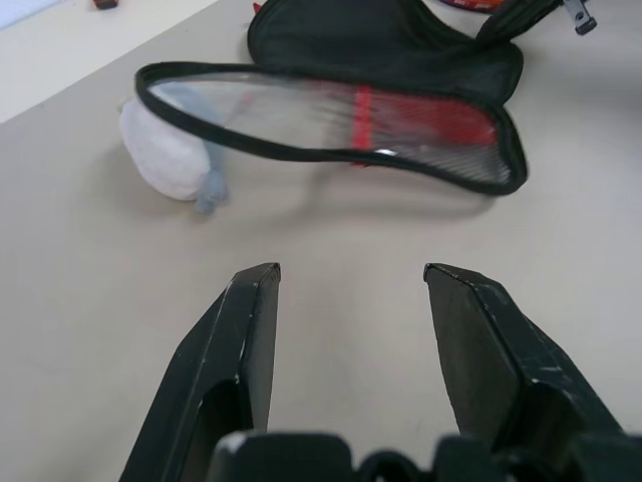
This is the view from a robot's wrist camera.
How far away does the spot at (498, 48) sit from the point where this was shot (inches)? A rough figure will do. ~13 inches
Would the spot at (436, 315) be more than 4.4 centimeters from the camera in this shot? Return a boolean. true
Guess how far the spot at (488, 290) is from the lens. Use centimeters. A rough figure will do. ~8 centimeters
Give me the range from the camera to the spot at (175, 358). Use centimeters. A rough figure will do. ~6 centimeters
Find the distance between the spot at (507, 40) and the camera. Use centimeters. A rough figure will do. ~34 centimeters
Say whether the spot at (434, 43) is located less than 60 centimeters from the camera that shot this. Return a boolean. true
